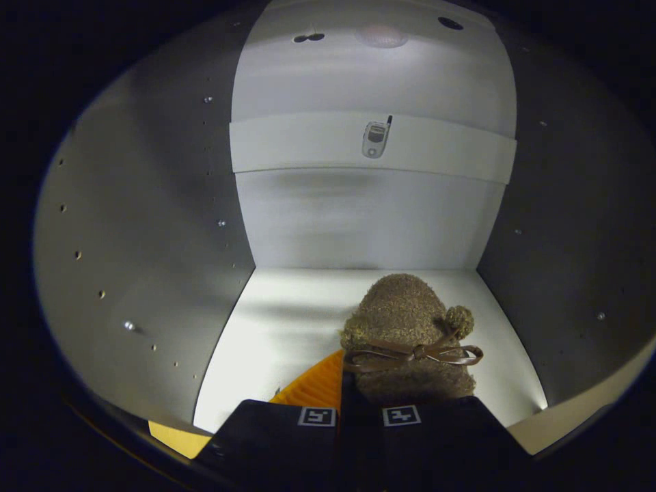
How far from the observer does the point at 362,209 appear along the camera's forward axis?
0.26m

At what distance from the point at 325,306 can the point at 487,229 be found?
0.819 ft

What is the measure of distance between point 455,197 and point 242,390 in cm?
33.5

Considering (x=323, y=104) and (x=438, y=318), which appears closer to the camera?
(x=438, y=318)

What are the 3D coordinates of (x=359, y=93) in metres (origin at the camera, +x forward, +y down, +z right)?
(0.184, -0.187, 0.025)

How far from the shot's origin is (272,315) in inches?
9.59

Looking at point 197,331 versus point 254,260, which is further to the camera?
point 254,260

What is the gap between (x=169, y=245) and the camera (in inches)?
5.86

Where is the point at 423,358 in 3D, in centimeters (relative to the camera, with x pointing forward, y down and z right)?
(8.6, 6.1, 4.3)

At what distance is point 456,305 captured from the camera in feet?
0.78

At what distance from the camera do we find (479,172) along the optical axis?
0.21m

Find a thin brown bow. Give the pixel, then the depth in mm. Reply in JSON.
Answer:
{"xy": [421, 354], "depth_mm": 88}

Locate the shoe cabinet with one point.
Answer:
[144, 259]

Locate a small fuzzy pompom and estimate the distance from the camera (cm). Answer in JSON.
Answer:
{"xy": [458, 320], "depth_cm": 10.2}

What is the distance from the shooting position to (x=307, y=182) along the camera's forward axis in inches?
9.79

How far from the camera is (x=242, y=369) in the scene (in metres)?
0.18

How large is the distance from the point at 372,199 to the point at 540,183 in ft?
0.66

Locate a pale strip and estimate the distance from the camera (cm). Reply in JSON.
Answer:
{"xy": [302, 145], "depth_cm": 22.4}

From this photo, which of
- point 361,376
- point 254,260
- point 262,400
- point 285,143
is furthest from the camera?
point 254,260

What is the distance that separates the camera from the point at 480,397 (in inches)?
4.82

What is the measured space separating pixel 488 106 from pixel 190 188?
1.094 feet

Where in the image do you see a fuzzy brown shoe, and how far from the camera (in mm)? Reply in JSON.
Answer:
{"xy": [405, 328], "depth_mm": 111}
